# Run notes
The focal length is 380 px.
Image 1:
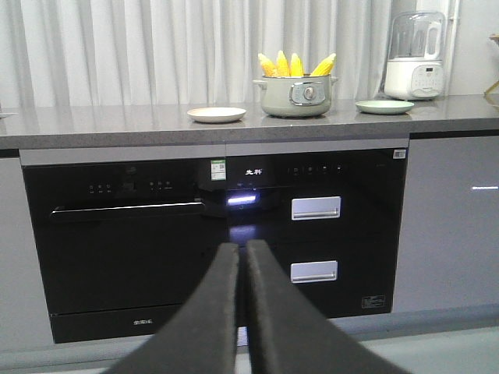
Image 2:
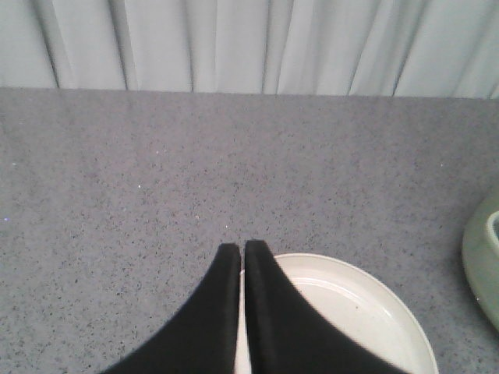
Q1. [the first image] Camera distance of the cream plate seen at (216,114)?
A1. 1.30 m or so.

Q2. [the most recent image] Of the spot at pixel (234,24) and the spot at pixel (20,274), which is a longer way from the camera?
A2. The spot at pixel (234,24), I'd say.

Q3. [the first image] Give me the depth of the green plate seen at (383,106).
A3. Looks like 1.41 m.

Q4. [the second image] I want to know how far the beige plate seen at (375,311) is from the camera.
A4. Close to 0.37 m.

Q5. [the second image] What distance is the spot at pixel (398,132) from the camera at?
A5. I'd say 0.62 m.

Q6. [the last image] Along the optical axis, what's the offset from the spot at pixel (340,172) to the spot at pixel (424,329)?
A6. I'd say -0.17 m.

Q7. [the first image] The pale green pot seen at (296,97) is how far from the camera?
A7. Looks like 1.22 m.

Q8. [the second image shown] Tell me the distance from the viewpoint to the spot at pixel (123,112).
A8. Roughly 0.64 m from the viewpoint.

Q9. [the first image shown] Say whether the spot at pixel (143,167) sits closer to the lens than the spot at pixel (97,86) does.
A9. yes

